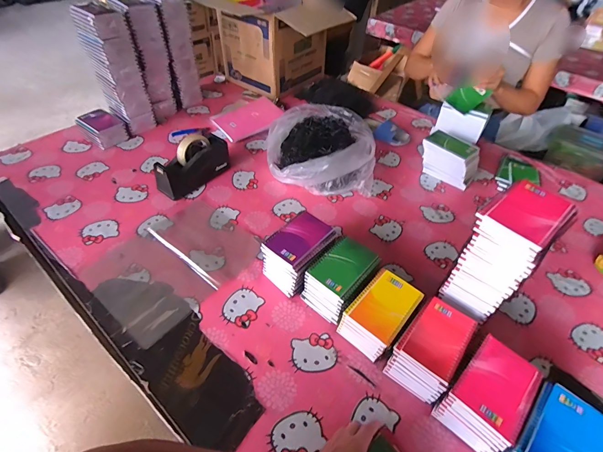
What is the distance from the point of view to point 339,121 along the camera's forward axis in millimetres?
982

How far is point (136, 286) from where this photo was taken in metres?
0.71

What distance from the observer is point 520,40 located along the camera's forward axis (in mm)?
1076

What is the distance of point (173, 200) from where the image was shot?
2.936ft

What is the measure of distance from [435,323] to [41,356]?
1798 mm

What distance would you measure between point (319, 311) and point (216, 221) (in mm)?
361

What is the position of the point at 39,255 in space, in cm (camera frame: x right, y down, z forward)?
(-60.2, 6.8, 76.2)

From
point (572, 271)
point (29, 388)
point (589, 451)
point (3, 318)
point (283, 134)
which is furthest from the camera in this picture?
point (3, 318)

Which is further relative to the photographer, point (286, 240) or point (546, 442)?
point (286, 240)

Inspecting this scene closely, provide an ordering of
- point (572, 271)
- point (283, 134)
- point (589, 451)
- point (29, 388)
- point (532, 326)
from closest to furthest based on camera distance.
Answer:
point (589, 451) < point (532, 326) < point (572, 271) < point (283, 134) < point (29, 388)

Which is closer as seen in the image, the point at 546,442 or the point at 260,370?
the point at 546,442

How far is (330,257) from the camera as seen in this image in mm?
662

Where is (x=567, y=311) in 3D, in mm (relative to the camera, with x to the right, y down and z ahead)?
(572, 184, 714)

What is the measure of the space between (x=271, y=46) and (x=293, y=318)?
1.00m

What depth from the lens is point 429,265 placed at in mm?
787

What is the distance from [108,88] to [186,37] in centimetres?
32.8

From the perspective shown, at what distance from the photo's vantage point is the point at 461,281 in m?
0.60

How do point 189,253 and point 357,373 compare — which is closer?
point 357,373

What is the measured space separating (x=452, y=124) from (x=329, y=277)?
720 millimetres

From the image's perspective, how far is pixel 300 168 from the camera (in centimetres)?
87.9

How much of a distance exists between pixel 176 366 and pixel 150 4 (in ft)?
3.39

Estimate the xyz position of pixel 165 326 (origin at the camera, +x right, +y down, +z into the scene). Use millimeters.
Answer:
(-269, 198, 655)

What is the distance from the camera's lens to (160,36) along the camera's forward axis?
3.515 feet
